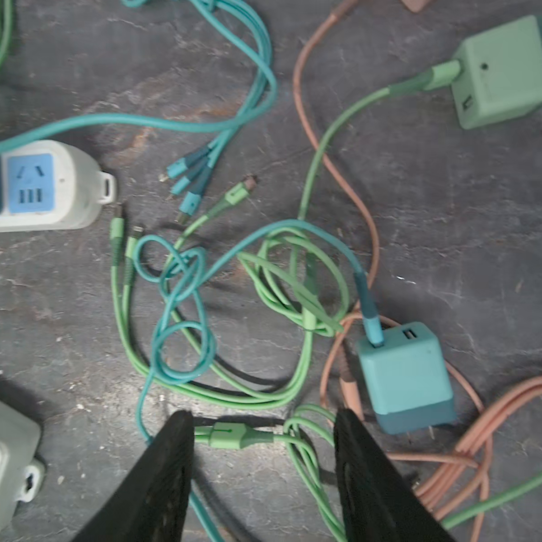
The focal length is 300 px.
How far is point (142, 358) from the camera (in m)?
0.21
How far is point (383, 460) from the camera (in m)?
0.07
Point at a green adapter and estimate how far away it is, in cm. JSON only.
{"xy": [517, 59], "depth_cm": 15.3}
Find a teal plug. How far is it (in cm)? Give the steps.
Pixel: (403, 366)
Edge pixels: (368, 389), (445, 368)
Apparent span = √((445 - 368)² + (389 - 368)²) = 80 px
Real span ≈ 4.0 cm
Distance from the camera = focal length × real span / apparent span = 300 × 4.0 / 80 = 15.0 cm
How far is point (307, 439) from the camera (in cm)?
19.6
